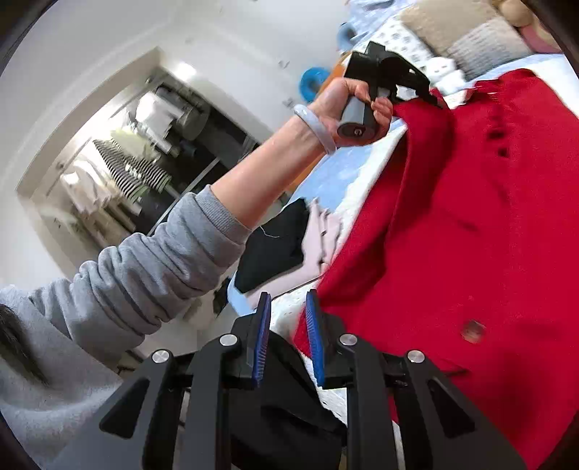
(1) If I'm looking through this camera, how far away is the open wardrobe @ 138,170?
Solution: 1.85 meters.
(2) farther from camera: the spot at 374,164 or the spot at 132,125?
Solution: The spot at 132,125.
(3) How big is the depth gap between the spot at 189,109 and the spot at 291,240?
Solution: 1.36 meters.
(4) Where along the depth axis is the spot at 204,139, counting from the camera?
Solution: 2.80 meters.
(5) At what distance from the camera does the spot at 142,202 appear?
Solution: 2.37 meters.
(6) i need the depth for the spot at 226,134
Solution: 2.90 meters.
